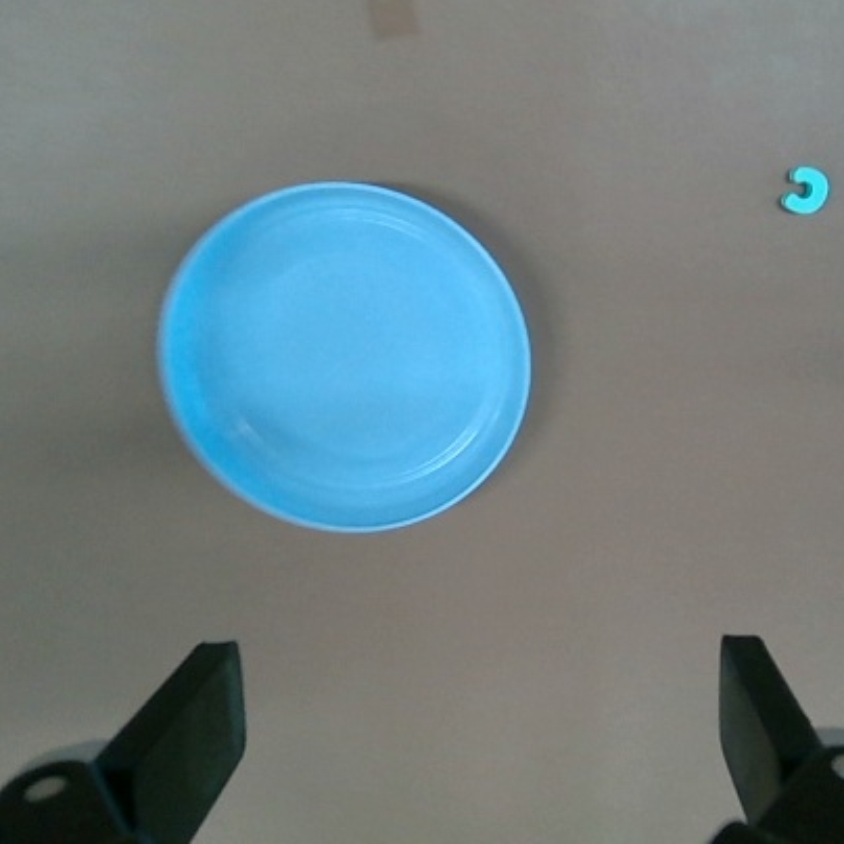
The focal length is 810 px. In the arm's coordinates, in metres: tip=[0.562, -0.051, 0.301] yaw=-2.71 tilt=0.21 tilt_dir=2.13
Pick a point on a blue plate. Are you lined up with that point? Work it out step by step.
Blue plate: pixel (347, 347)
Where the gripper would land: (502, 308)
Error right in the image ≈ -0.088 m
Error up in the image ≈ -0.022 m
Image right, in the arm's axes = (cos(yaw), sin(yaw)) = (cos(-2.71), sin(-2.71)) = (-0.908, -0.418)
Image up, in the arm's axes = (-sin(yaw), cos(yaw)) = (0.418, -0.908)
Move = error right × image right + error up × image up = -0.088 × (-0.908, -0.418) + (-0.022) × (0.418, -0.908) = (0.071, 0.057) m
New position = tip + move = (0.562, -0.051) + (0.071, 0.057) = (0.633, 0.006) m
Distance to move = √(0.071² + 0.057²) = 0.091 m
Lined up (within 0.02 m)? 0.091 ≥ 0.02, so no
